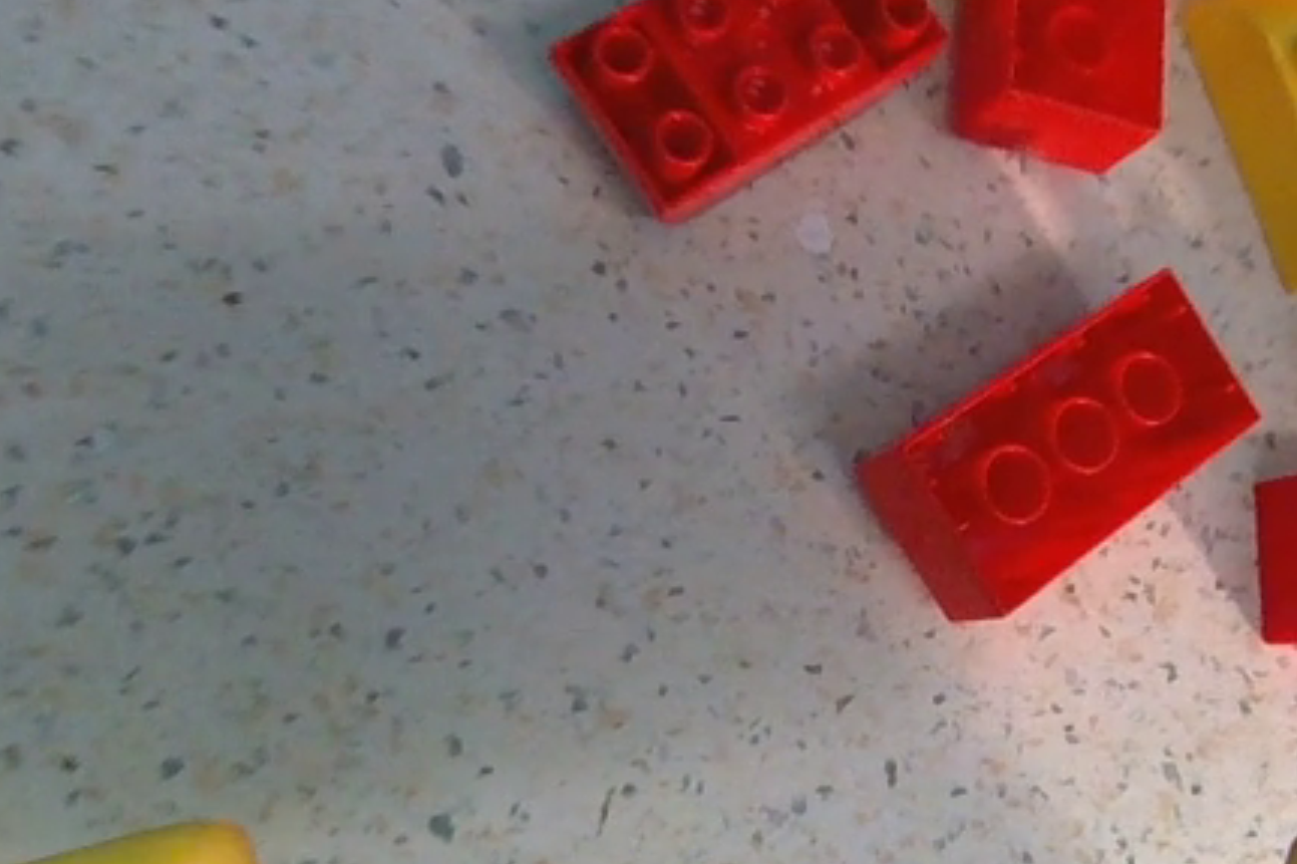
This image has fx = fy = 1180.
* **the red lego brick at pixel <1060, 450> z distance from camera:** 8 in
